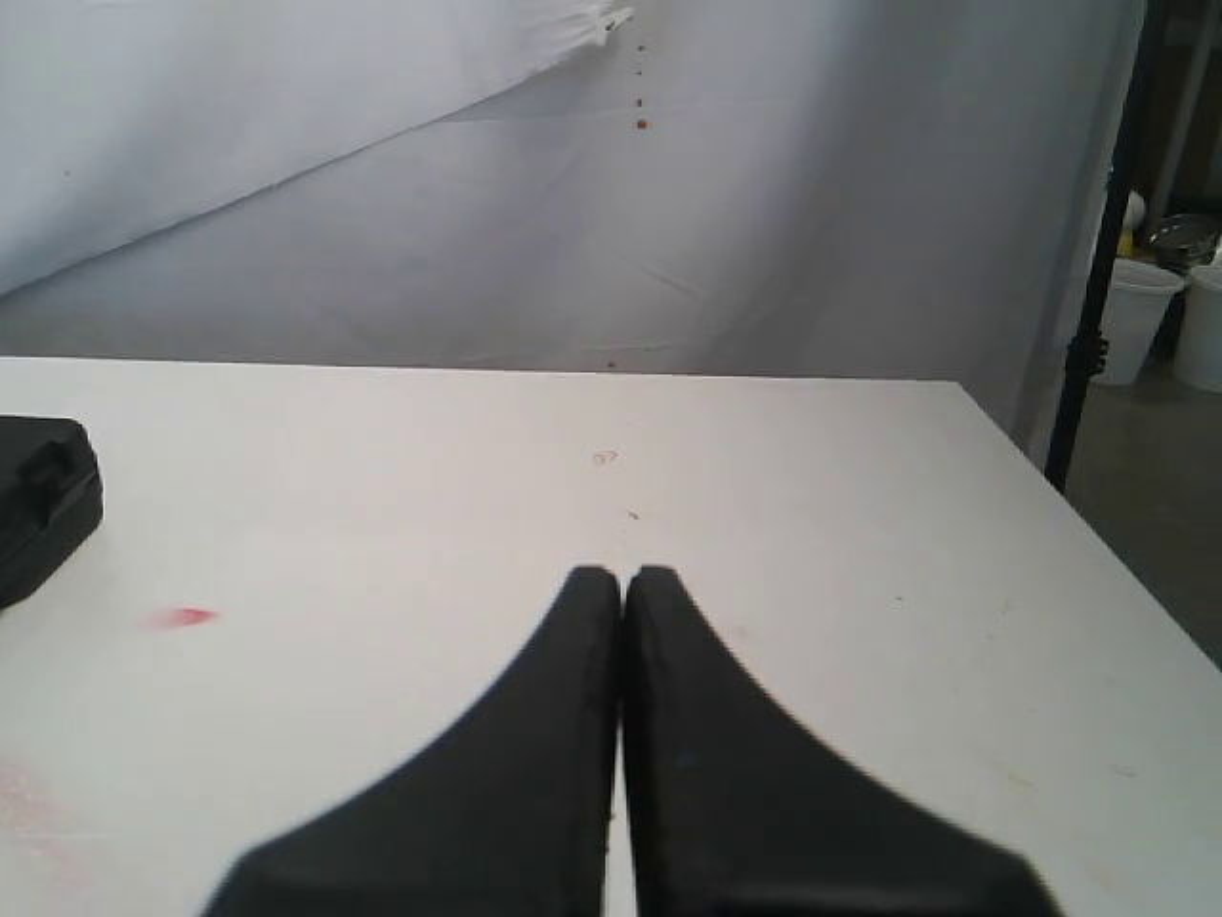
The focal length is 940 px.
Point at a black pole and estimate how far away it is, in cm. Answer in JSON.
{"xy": [1089, 348], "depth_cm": 96.3}
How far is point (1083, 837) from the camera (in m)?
0.35
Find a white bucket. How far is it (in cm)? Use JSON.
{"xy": [1142, 287], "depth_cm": 264.4}
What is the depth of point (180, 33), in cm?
84.7
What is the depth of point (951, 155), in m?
0.95
